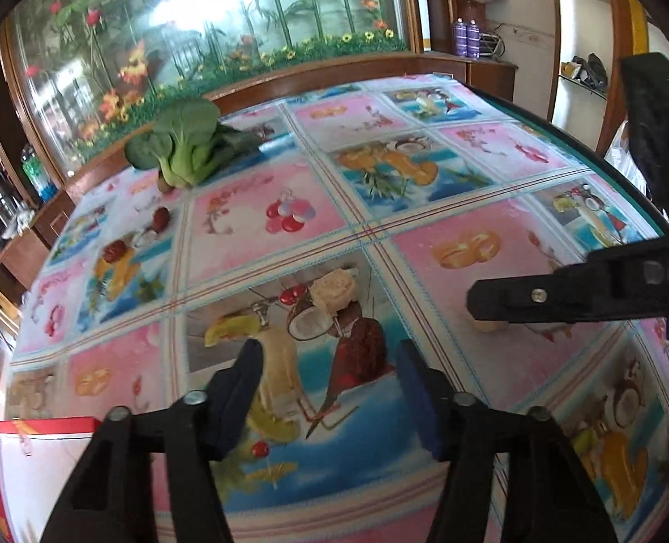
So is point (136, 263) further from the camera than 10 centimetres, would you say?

Yes.

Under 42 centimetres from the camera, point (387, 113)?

Yes.

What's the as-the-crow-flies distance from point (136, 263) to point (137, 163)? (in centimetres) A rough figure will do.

14

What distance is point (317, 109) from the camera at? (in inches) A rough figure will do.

14

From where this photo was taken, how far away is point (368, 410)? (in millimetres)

114

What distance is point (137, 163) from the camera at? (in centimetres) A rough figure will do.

25

